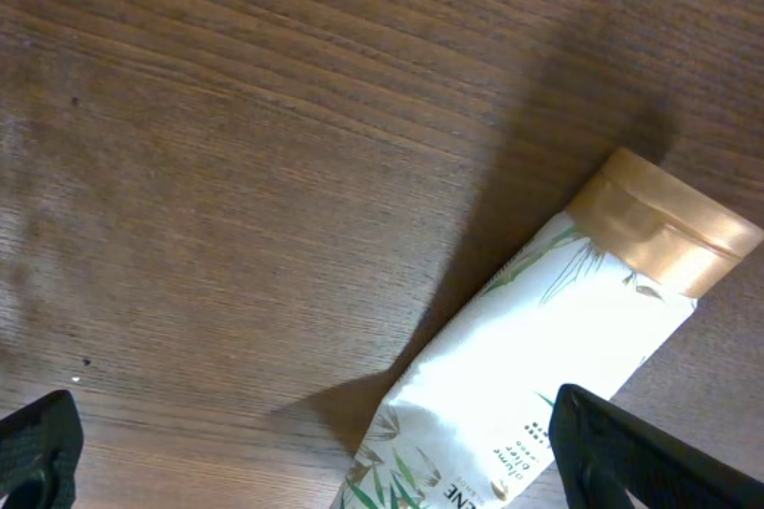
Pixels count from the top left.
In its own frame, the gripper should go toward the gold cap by 103 mm right and 15 mm up.
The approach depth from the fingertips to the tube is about 58 mm.
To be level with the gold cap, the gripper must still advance 51 mm.
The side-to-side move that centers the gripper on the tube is 83 mm right.
